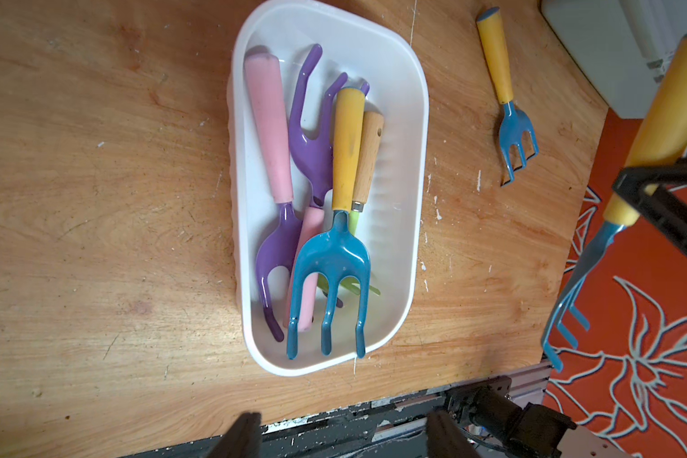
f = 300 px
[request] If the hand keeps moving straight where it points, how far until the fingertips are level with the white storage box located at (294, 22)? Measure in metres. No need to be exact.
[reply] about 0.18 m
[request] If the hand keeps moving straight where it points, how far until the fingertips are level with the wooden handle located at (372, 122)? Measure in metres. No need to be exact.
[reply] about 0.24 m
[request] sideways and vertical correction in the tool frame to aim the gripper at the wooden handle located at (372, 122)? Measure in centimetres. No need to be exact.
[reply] right 3 cm, then up 6 cm
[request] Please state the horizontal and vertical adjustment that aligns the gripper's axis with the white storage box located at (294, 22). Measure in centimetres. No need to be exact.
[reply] left 3 cm, then up 13 cm
